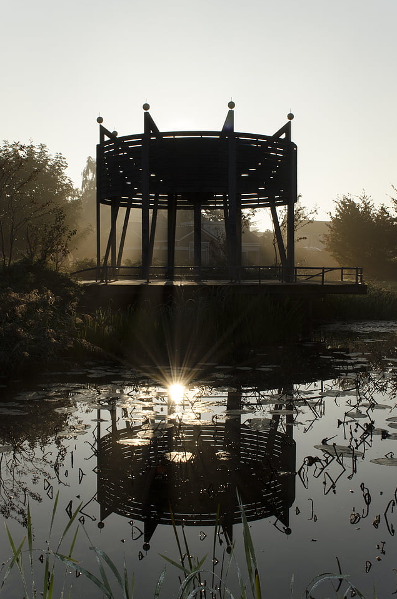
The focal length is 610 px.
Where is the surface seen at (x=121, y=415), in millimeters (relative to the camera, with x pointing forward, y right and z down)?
(6801, -863, 1301)

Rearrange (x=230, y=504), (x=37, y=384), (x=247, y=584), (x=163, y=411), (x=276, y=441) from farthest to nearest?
(x=37, y=384), (x=163, y=411), (x=276, y=441), (x=230, y=504), (x=247, y=584)

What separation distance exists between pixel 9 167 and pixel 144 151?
6479 mm

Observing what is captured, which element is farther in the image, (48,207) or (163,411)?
(48,207)

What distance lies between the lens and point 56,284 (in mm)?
13155

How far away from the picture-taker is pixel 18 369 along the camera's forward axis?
939cm

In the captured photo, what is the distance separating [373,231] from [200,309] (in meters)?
37.3

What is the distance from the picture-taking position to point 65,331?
10.5m

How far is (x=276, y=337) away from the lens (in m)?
13.7

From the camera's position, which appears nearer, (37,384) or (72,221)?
(37,384)

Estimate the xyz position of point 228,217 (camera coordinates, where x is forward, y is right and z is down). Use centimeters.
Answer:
(1932, 95, -259)

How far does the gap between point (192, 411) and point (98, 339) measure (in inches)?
198

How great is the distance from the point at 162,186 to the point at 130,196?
4.26 feet

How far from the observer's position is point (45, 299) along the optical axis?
10525mm

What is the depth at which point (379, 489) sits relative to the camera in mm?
4556

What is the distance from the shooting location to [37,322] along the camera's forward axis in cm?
999

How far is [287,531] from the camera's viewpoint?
12.5ft

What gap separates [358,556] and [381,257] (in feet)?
150

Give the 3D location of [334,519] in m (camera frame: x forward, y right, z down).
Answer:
(3.99, 0.89, 1.45)

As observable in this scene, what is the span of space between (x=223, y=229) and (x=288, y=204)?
1293 inches

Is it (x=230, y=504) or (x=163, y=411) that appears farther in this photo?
(x=163, y=411)

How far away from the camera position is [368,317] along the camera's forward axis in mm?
20691

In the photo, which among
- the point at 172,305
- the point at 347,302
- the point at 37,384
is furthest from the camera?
the point at 347,302
